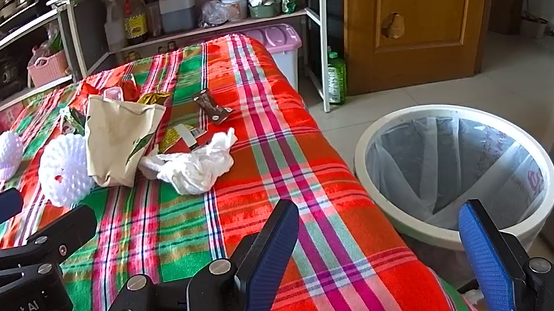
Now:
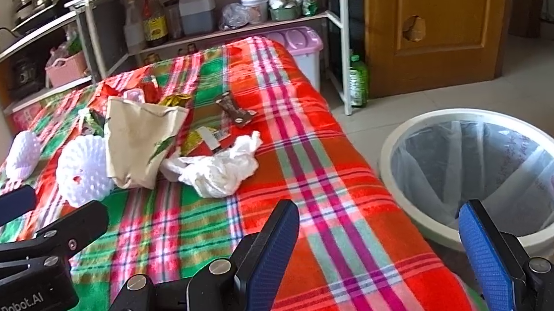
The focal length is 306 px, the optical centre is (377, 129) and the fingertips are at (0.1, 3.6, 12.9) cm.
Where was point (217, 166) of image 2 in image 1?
[194, 163]
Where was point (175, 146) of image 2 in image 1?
[153, 144]
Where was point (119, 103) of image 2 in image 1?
[99, 101]
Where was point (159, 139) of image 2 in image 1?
[137, 137]
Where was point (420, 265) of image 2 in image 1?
[393, 258]
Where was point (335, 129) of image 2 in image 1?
[310, 126]
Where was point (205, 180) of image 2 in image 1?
[182, 176]
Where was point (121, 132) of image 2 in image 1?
[101, 131]
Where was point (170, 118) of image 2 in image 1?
[148, 116]
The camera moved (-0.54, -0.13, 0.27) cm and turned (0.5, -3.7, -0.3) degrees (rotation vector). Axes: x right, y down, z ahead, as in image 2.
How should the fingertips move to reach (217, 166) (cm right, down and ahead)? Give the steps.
Match in image 1: (194, 163)
Lens distortion: too large to triangulate
Estimated depth ≈ 20.9 cm
Right of the camera ≈ -12.1 cm
Down from the camera ≈ 2.8 cm
Offset = (right, down, depth) - fingertips = (-12.1, 2.8, 20.9) - (0.1, 3.6, 12.9) = (-12.2, -0.8, 8.0) cm
Between the fingers? no
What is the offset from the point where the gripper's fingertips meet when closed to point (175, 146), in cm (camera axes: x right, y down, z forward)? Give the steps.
Match in image 1: (153, 144)
Lens distortion: too large to triangulate
Estimated depth ≈ 23.5 cm
Right of the camera ≈ -18.3 cm
Down from the camera ≈ 1.5 cm
Offset = (right, down, depth) - fingertips = (-18.3, 1.5, 23.5) - (0.1, 3.6, 12.9) = (-18.4, -2.1, 10.6) cm
Between the fingers? no
